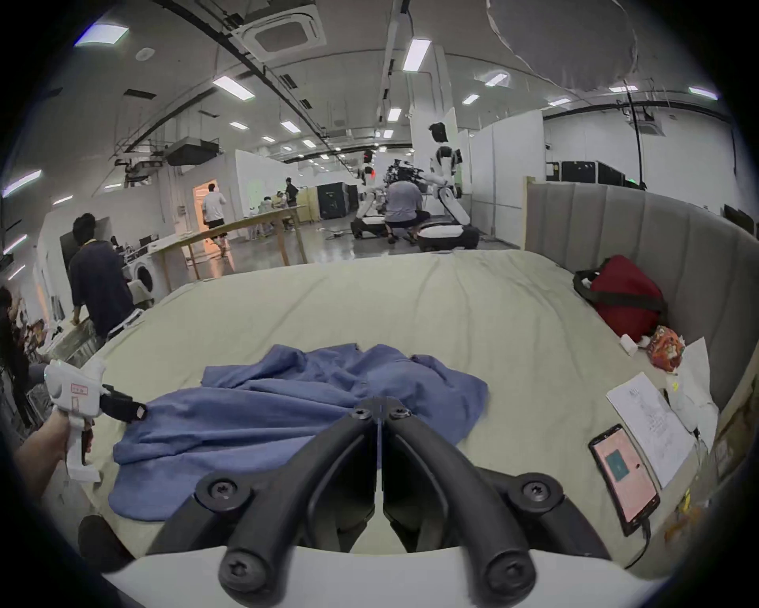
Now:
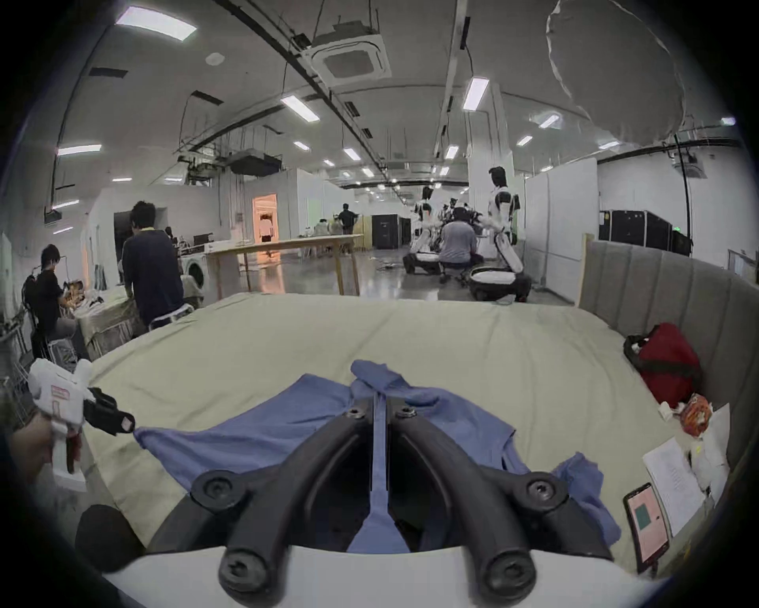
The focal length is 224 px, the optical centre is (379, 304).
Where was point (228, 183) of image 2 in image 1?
[166, 177]
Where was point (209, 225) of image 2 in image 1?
[152, 224]
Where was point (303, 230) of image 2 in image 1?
[248, 211]
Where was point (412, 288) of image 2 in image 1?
[362, 252]
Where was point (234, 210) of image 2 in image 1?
[176, 204]
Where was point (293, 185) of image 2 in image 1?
[233, 168]
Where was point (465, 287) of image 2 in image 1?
[414, 245]
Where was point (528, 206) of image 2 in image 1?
[473, 162]
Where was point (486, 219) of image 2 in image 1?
[428, 174]
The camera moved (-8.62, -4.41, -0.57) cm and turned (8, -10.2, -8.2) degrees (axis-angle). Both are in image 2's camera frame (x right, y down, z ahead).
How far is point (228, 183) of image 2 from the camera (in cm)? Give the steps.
Match in image 1: (166, 177)
Lens distortion: too large to triangulate
Depth by eye ~ 573.3 cm
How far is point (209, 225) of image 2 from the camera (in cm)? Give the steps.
Match in image 1: (152, 224)
Lens distortion: too large to triangulate
Depth by eye ~ 576.9 cm
